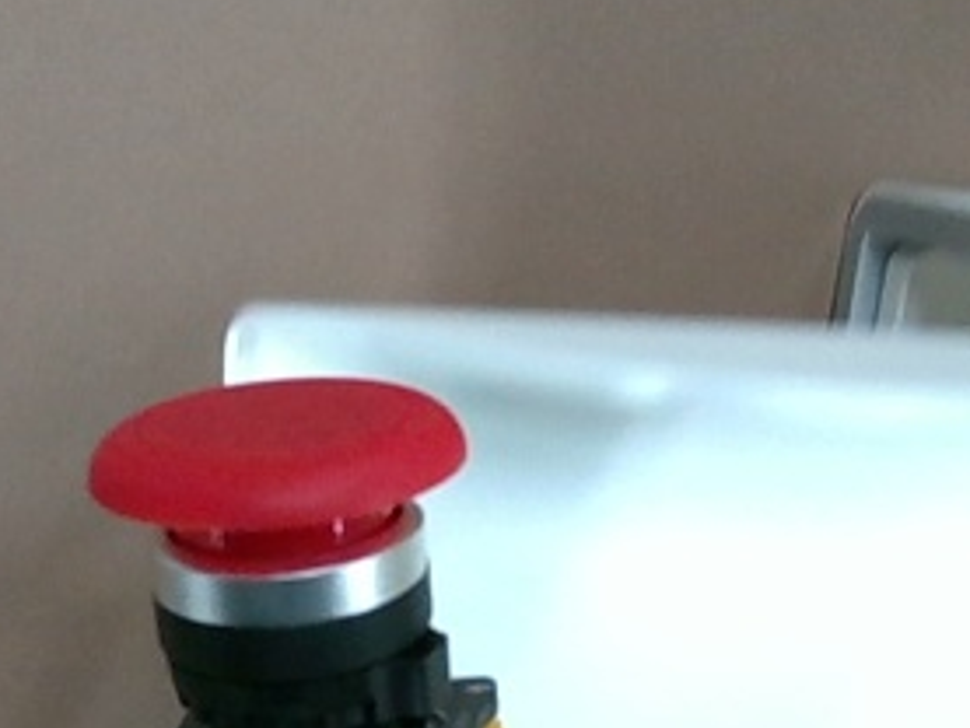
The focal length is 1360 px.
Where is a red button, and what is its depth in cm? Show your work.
Pixel: (288, 474)
Edge pixels: (94, 496), (463, 456)
Apparent size = √((463 − 94)² + (496 − 456)²) = 371 px
True size ≈ 4.0 cm
Distance = focal length × true size ÷ apparent size = 1360 × 4.0 ÷ 371 = 14.7 cm
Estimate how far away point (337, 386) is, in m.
0.161
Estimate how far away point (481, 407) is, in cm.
24.6
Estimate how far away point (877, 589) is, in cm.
27.5
